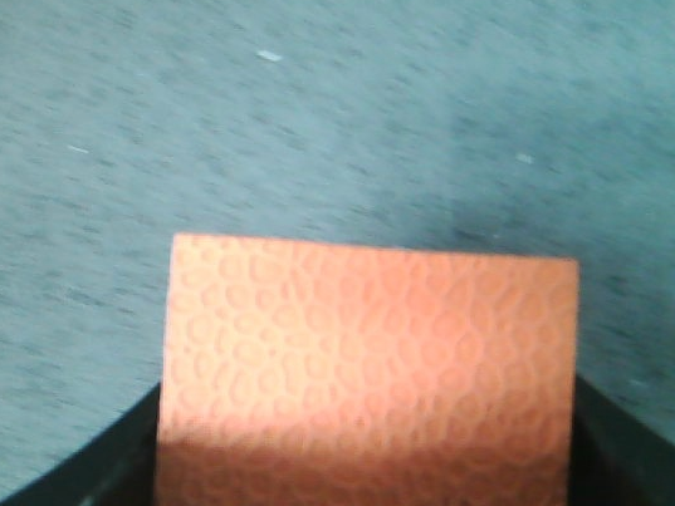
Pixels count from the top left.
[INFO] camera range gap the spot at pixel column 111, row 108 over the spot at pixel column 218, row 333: 17.4 cm
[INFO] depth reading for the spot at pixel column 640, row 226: 21.8 cm
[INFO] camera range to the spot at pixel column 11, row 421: 24.9 cm
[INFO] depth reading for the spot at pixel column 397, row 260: 8.6 cm
